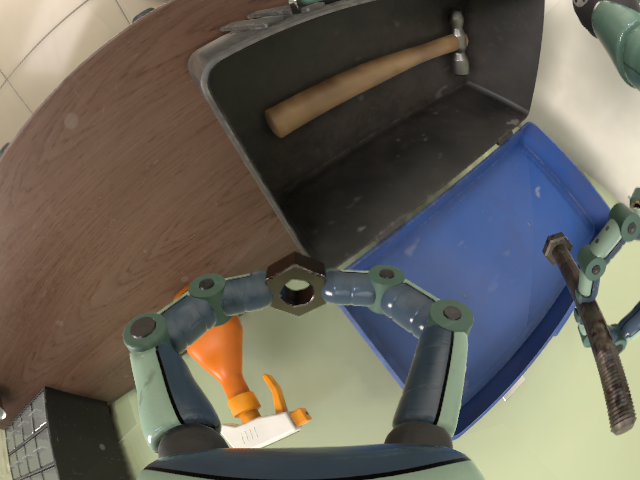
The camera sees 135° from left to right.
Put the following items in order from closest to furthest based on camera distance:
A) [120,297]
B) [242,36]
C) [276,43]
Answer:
[242,36] → [276,43] → [120,297]

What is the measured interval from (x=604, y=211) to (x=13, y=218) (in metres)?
0.735

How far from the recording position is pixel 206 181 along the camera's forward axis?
0.845 ft

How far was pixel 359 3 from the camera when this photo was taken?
0.335ft

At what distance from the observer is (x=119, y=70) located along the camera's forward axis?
5.59 inches

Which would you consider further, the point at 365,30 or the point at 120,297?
the point at 120,297

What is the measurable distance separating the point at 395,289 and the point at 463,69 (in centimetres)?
38.8

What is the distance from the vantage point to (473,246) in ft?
0.989

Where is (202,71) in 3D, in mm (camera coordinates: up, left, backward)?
(74, 51, -95)

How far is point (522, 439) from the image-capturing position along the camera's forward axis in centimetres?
22.2

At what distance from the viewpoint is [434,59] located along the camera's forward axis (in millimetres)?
295

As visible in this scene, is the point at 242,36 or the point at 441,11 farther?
the point at 441,11

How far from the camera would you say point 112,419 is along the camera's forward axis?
380 mm

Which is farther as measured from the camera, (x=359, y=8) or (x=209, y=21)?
(x=359, y=8)

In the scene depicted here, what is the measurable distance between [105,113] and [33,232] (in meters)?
0.146

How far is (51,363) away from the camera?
9.84 inches

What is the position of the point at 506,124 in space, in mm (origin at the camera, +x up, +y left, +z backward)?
(165, -266, -299)

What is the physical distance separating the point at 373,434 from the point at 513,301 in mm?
251

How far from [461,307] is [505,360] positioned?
0.288 meters

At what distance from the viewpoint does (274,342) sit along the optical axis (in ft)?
1.332

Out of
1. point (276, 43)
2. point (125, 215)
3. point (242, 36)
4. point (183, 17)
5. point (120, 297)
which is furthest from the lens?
point (120, 297)

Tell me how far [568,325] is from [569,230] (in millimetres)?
146

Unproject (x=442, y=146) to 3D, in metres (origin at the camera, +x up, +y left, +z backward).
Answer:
(0.117, -0.153, -0.302)
